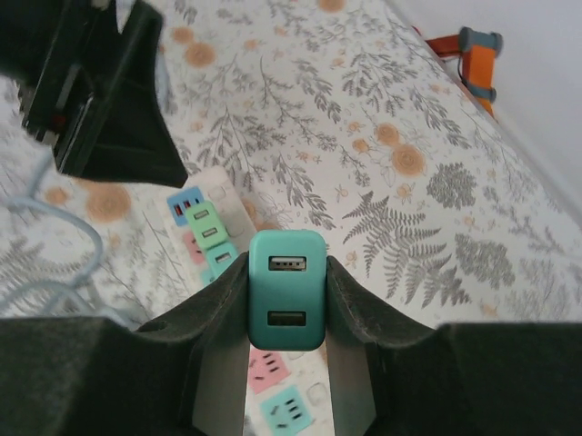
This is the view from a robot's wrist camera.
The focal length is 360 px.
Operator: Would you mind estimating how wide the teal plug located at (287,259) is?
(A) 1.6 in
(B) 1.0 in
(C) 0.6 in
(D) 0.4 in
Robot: B
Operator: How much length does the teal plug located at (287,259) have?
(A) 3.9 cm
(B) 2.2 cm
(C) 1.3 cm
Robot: A
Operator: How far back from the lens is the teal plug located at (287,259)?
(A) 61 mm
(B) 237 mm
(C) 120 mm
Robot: C
